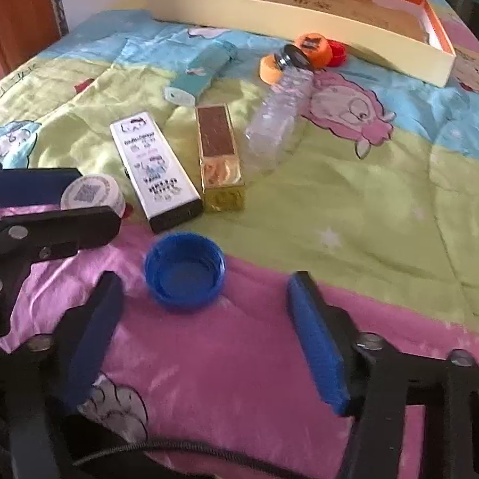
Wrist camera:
Which border of the frame, right or left, lies nearest the orange cap near (315, 47)?
A: left B: right
-> B
Suppose a leash fixed at the camera lets a toy go as far as the blue cap near (182, 267) at most. Could the toy get to the orange cap near (315, 47)?
A: yes B: no
-> B
If the gold lighter near (218, 150) were turned to face toward the orange cap near (315, 47), which way would it face in the image, left or right?
A: left B: right
-> B
Assuming identical actual sizes, which would cover more pixels: the teal lighter near (188, 85) or the blue cap near (182, 267)?
A: the teal lighter B: the blue cap
-> B
